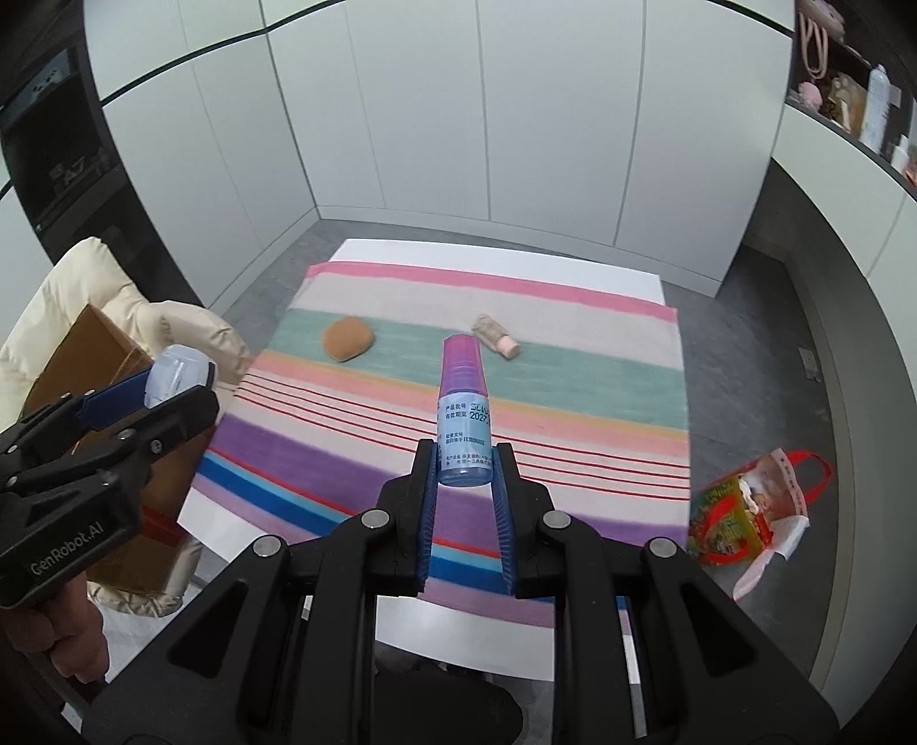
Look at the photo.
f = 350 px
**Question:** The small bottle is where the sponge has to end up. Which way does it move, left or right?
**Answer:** right

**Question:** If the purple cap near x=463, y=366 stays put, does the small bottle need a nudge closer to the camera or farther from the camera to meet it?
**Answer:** closer

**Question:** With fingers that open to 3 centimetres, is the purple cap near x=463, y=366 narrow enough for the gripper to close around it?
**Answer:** yes

